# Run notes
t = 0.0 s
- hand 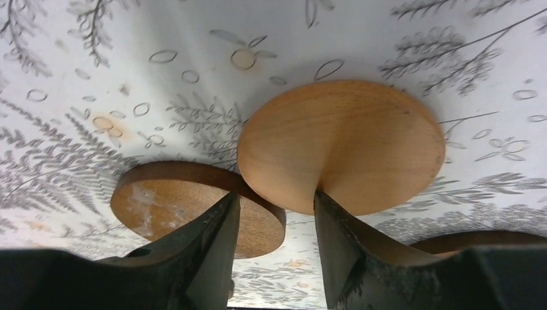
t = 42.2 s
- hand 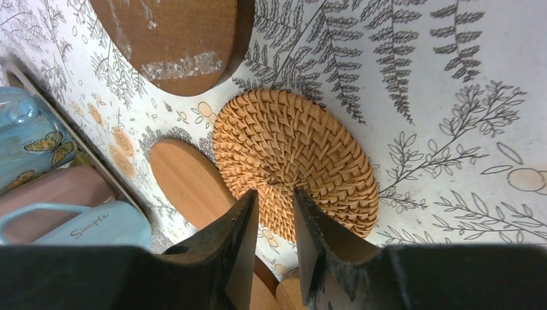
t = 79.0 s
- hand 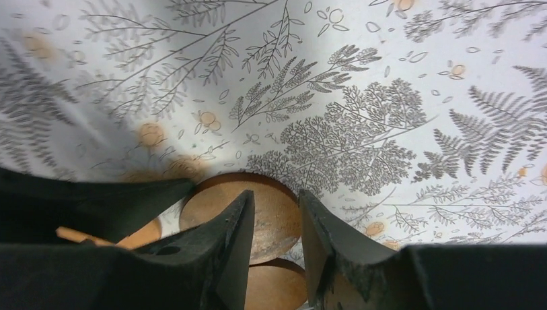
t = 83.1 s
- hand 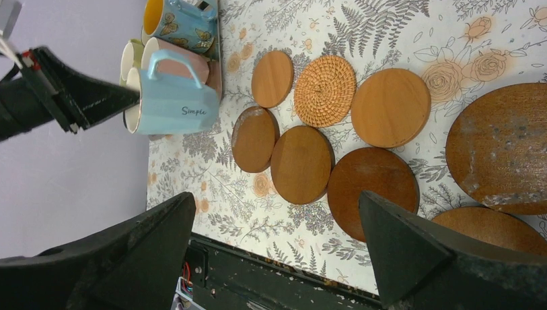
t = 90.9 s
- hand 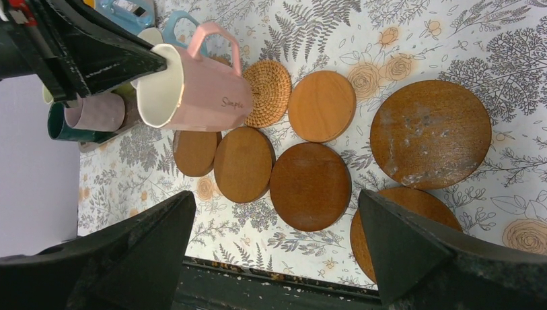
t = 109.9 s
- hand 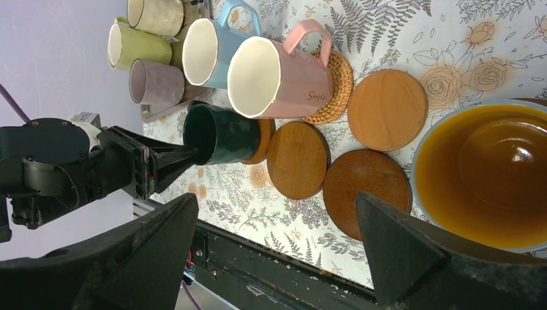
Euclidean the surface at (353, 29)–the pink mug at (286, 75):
0.131 meters
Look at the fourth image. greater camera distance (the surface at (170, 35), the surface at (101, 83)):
The surface at (170, 35)
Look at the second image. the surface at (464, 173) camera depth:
0.102 meters
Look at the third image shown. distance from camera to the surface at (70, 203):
0.174 meters
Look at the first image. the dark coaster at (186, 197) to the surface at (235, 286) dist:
0.217 meters
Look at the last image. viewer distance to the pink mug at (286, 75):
0.281 meters
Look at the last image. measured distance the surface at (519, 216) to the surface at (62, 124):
0.406 meters
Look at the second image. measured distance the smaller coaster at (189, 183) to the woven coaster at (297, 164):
0.105 meters
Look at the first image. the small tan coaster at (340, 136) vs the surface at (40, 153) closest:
The small tan coaster at (340, 136)
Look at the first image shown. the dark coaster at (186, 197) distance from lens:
0.157 meters
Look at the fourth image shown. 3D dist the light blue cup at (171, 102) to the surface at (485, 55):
0.345 meters
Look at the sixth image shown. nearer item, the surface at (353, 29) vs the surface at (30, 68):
The surface at (353, 29)
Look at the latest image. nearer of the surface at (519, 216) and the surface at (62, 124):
The surface at (519, 216)
